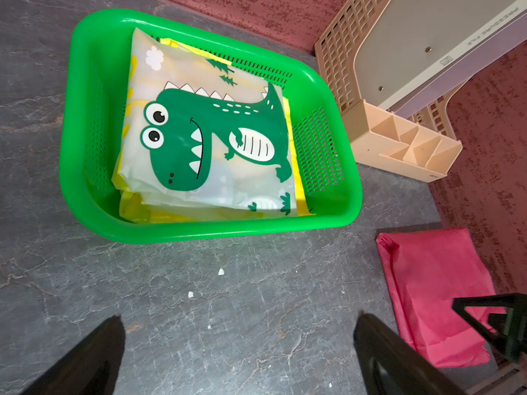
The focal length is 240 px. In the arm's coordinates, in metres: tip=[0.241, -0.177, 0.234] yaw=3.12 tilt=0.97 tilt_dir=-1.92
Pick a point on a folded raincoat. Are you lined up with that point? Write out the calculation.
Folded raincoat: pixel (207, 137)
Where the gripper would land if lowered vertically: (158, 313)
Error right in the picture: about 0.023 m
Error up in the picture: about 0.187 m
Picture right, in the arm's axes = (cos(yaw), sin(yaw)) = (cos(3.12), sin(3.12)) = (-1.000, 0.022)
Picture up, in the arm's axes = (-sin(yaw), cos(yaw)) = (-0.022, -1.000)
Move = error right * picture right + error up * picture up = 0.023 * (-1.000, 0.022) + 0.187 * (-0.022, -1.000) = (-0.027, -0.186) m
Target = tip + move = (0.241, -0.177) + (-0.027, -0.186) = (0.214, -0.363) m
Length of the move = sqrt((-0.027)^2 + (-0.186)^2) = 0.188 m
Lined up (within 0.02 m)? 0.188 >= 0.02, so no
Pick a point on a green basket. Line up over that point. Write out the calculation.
Green basket: pixel (69, 144)
Where the gripper would land if lowered vertically: (158, 313)
Error right in the picture: about -0.107 m
Error up in the picture: about 0.131 m
Picture right, in the arm's axes = (cos(yaw), sin(yaw)) = (cos(3.12), sin(3.12)) = (-1.000, 0.022)
Picture up, in the arm's axes = (-sin(yaw), cos(yaw)) = (-0.022, -1.000)
Move = error right * picture right + error up * picture up = -0.107 * (-1.000, 0.022) + 0.131 * (-0.022, -1.000) = (0.104, -0.133) m
Target = tip + move = (0.241, -0.177) + (0.104, -0.133) = (0.345, -0.310) m
Length of the move = sqrt(0.104^2 + (-0.133)^2) = 0.169 m
Lined up to begin with (within 0.02 m)? 0.169 >= 0.02, so no
